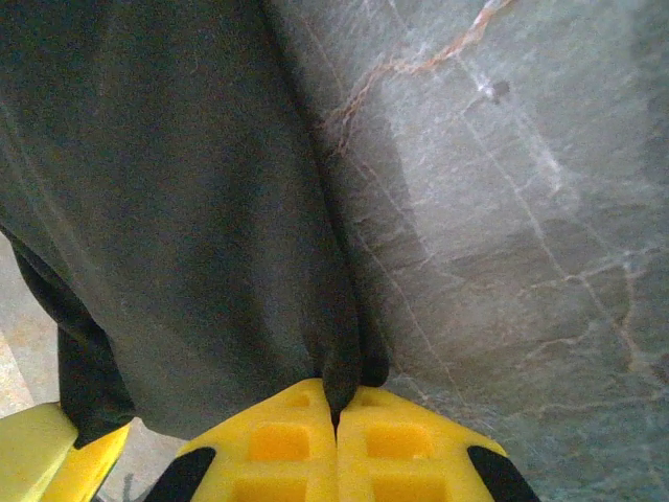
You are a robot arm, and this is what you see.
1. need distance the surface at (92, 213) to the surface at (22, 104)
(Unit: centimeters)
3.7 cm
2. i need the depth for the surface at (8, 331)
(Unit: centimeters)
54.2 cm
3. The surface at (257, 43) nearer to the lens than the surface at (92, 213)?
Yes
